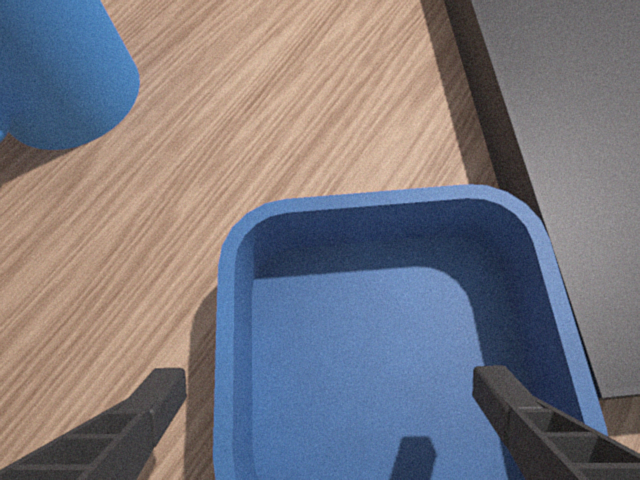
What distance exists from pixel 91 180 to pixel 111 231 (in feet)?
0.099

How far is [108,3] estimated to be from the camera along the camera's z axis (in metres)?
0.260

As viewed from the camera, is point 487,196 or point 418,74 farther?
point 418,74

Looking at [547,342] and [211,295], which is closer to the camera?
[547,342]

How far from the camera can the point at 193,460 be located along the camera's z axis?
0.162 meters

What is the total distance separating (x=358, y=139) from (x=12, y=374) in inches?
6.85

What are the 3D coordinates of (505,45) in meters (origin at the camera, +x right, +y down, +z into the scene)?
(0.094, -0.098, 0.230)

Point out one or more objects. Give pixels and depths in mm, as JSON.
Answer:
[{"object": "tray", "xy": [386, 335], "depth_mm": 174}]

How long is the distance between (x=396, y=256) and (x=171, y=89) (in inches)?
5.64

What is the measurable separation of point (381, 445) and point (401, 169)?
0.115m

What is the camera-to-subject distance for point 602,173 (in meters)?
0.198

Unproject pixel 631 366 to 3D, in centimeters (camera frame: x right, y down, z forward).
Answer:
(11.3, 4.6, 16.5)

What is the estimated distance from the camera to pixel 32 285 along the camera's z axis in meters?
0.192

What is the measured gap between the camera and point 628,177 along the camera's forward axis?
197 millimetres

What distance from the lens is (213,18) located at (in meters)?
0.252

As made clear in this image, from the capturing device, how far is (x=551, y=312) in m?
0.144

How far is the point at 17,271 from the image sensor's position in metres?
0.195

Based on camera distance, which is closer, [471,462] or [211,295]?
[471,462]
